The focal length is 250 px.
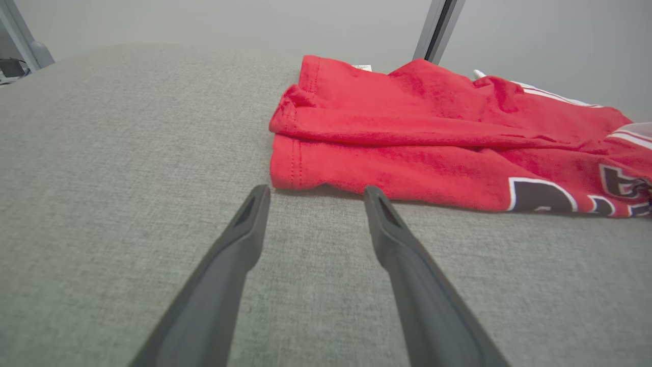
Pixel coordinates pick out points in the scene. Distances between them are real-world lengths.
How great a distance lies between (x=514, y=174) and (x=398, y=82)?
162 millimetres

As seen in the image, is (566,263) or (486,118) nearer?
(566,263)

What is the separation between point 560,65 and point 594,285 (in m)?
0.739

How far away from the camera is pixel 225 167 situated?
0.527 feet

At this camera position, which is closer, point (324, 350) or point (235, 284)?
point (235, 284)

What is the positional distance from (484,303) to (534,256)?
0.048 metres

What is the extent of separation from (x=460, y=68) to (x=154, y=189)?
72.7 cm

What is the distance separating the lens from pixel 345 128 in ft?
0.545

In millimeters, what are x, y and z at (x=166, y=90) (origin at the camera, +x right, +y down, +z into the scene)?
(-148, -78, 230)

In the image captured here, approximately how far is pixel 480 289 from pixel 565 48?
0.777 meters

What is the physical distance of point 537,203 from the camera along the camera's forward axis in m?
0.148

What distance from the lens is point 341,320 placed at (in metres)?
0.107

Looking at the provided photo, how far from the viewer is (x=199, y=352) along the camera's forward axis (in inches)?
2.12

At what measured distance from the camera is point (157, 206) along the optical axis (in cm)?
13.7

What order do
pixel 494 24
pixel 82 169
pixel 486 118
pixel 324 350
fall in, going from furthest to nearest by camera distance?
pixel 494 24 > pixel 486 118 > pixel 82 169 > pixel 324 350

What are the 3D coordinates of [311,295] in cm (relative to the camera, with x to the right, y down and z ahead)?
(-0.6, 5.5, 11.2)

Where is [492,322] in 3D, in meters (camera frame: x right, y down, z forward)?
(0.076, 0.068, 0.111)

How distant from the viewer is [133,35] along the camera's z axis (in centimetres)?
59.9

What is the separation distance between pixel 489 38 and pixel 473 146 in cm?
59.2

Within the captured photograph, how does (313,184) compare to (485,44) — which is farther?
(485,44)

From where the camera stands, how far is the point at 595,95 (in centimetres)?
64.3

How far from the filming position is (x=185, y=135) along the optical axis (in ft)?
0.594

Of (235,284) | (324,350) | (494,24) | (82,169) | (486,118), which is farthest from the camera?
(494,24)
